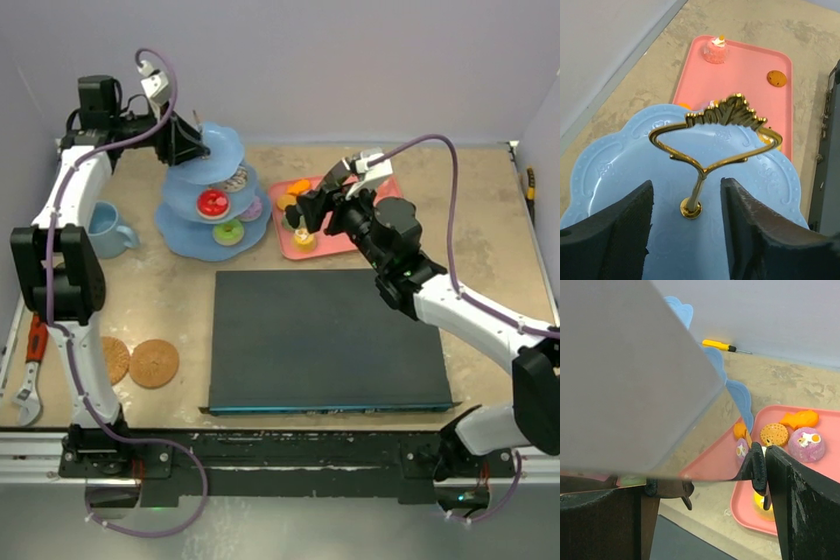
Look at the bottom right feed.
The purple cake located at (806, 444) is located 260 mm from the end effector's fingertips.
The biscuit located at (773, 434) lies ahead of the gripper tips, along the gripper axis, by 168 mm.
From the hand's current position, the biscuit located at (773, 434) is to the right.
